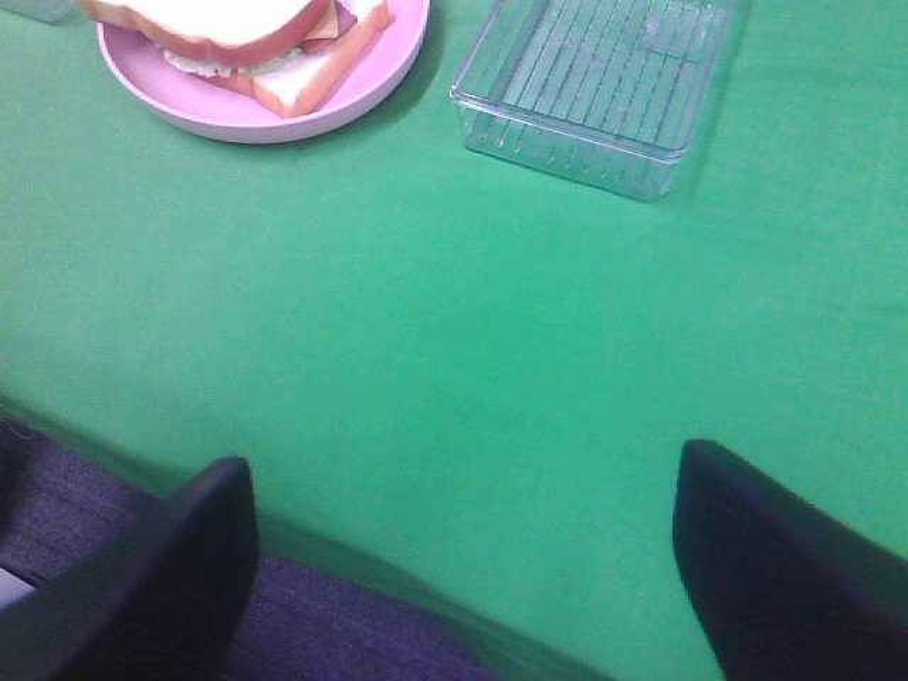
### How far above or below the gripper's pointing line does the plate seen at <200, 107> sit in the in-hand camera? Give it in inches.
up: 1.4 inches

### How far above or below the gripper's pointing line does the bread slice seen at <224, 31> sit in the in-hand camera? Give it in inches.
up: 3.1 inches

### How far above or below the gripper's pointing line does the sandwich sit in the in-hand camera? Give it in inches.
up: 2.6 inches

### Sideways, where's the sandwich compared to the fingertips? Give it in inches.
left: 3.7 inches

